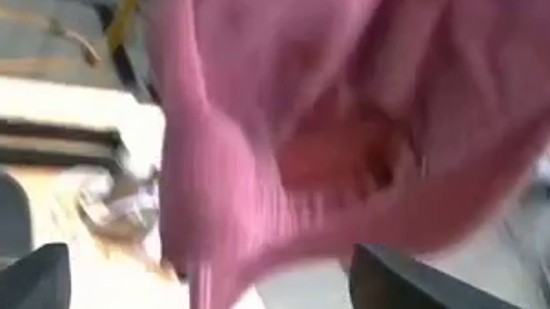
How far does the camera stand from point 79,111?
2.681 ft

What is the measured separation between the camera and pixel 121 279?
0.64 m

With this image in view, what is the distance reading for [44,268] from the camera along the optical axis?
0.09 meters

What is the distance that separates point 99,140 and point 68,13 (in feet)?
7.67

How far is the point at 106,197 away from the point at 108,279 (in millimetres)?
104

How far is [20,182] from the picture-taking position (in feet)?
2.19

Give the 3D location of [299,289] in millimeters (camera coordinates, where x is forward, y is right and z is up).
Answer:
(2126, 77, -478)

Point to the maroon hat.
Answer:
(388, 73)

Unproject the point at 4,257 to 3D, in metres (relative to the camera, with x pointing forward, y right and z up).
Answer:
(0.551, -0.269, -0.103)

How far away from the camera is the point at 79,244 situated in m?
0.64

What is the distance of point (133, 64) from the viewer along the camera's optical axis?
109.33 inches

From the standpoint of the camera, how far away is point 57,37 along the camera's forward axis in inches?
105.05

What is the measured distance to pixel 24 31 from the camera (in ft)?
8.46
